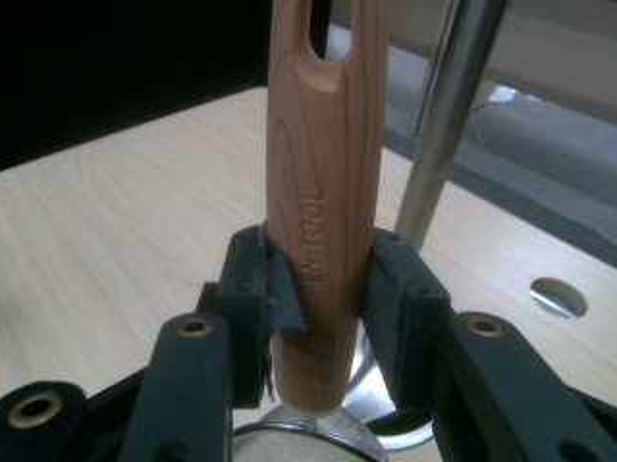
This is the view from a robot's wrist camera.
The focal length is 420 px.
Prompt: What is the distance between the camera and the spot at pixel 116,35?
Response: 100.1 cm

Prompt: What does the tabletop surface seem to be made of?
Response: Light wood or wood-look laminate

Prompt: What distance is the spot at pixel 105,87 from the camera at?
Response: 103.6 cm

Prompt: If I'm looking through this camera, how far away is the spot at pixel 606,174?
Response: 197.3 cm

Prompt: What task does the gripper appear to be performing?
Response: The gripper appears to be holding an upright utensil by its handle above a table.

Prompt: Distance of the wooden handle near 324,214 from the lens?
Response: 8.7 cm

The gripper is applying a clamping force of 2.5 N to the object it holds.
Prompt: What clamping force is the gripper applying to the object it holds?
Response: The gripper is applying a clamping force of 2.5 N.

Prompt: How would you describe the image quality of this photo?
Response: The image is somewhat soft and grainy, with a very dark area in the upper left.

